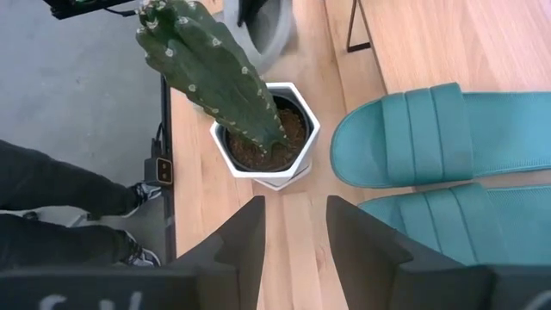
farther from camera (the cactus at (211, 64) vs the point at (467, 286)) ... the cactus at (211, 64)
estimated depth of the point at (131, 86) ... 158.9 cm
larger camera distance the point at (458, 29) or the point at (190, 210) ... the point at (190, 210)
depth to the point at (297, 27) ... 54.9 cm
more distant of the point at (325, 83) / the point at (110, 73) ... the point at (110, 73)
